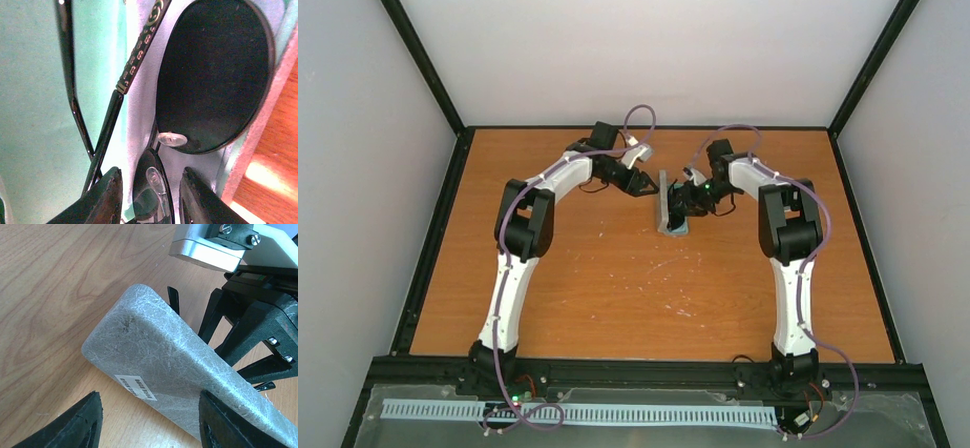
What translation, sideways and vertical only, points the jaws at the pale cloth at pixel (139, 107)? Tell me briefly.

The offset is 0.7 cm left and 2.8 cm up.

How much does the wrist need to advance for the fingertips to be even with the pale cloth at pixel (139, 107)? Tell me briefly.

The pale cloth at pixel (139, 107): 2.2 cm.

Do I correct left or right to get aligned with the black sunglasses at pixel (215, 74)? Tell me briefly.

The answer is right.

